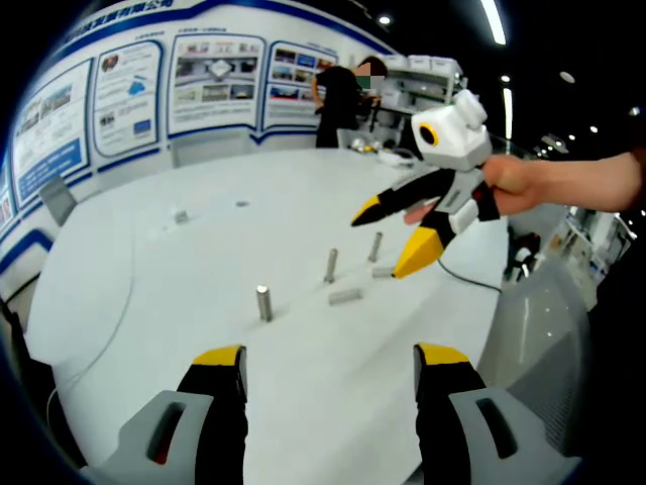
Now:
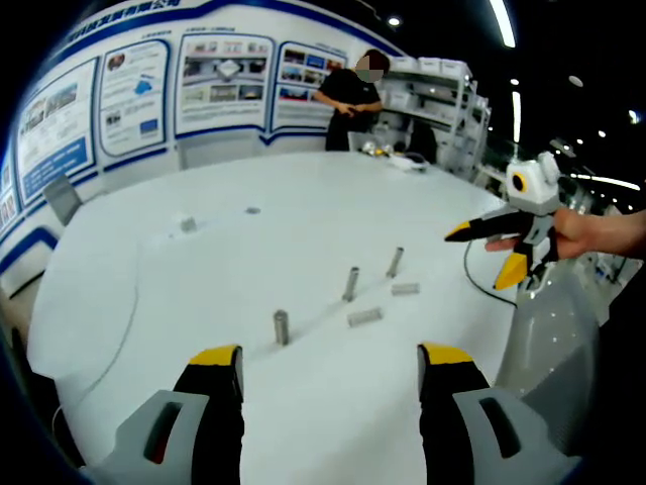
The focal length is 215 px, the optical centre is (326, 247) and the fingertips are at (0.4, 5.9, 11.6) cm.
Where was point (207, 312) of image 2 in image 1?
[198, 296]
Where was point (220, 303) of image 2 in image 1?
[210, 287]
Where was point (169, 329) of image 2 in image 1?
[162, 313]
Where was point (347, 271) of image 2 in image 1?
[328, 253]
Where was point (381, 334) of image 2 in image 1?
[361, 314]
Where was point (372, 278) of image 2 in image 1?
[353, 261]
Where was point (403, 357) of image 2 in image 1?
[383, 337]
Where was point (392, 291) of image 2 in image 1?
[372, 274]
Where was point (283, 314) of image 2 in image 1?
[265, 290]
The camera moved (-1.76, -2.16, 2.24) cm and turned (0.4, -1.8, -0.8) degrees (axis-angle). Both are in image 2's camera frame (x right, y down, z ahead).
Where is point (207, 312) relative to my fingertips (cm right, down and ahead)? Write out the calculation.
In image 1: (198, 296)
Lens distortion: too large to triangulate
Estimated depth ≈ 25.5 cm
Right of the camera ≈ -16.6 cm
Down from the camera ≈ 9.1 cm
From the fingertips = (right, down, depth) − fingertips = (-16.6, 9.1, 25.5) − (0.4, 5.9, 11.6) = (-17.0, 3.2, 13.9) cm
Is that point where the fingertips would close? no
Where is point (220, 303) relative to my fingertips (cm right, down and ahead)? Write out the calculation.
In image 1: (210, 287)
Lens distortion: too large to triangulate
Estimated depth ≈ 27.2 cm
Right of the camera ≈ -15.2 cm
Down from the camera ≈ 8.0 cm
From the fingertips = (right, down, depth) − fingertips = (-15.2, 8.0, 27.2) − (0.4, 5.9, 11.6) = (-15.6, 2.1, 15.6) cm
Is that point where the fingertips would close? no
